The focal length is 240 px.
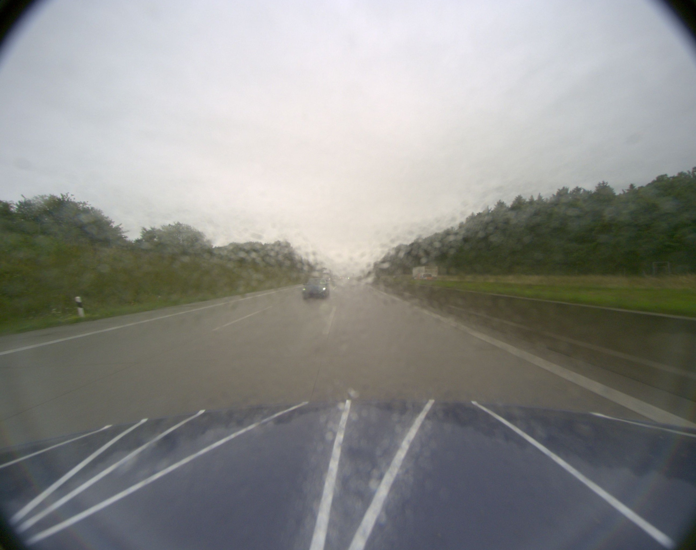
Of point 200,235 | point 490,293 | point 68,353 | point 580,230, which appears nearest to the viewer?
point 68,353

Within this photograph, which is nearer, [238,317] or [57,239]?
[238,317]

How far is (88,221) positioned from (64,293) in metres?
16.3

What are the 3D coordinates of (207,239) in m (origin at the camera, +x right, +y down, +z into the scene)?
(-28.84, -7.73, 49.79)

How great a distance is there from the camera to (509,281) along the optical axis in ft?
131

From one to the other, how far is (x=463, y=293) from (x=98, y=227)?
37390 mm

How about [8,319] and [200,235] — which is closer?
[8,319]

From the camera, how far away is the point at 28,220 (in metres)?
23.7

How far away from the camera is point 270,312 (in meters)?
11.7

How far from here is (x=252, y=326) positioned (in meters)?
8.45

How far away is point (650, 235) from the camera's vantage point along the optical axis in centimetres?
2541

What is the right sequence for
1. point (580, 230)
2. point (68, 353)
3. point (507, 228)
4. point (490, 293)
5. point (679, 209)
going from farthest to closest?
1. point (507, 228)
2. point (580, 230)
3. point (679, 209)
4. point (490, 293)
5. point (68, 353)

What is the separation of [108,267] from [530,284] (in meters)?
42.6

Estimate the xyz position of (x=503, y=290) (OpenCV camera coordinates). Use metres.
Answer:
(6.02, 0.49, 9.55)

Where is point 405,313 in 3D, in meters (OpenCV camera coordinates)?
(2.39, 1.52, 10.44)

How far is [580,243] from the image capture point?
4619 cm

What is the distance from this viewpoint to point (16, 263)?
1463 centimetres

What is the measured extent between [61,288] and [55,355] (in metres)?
12.8

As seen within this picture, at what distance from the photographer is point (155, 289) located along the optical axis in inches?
787

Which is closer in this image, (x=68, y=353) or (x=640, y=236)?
(x=68, y=353)

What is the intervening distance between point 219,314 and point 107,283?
12.3 metres

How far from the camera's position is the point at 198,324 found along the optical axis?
30.8 ft

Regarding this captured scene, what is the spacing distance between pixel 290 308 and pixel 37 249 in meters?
19.4
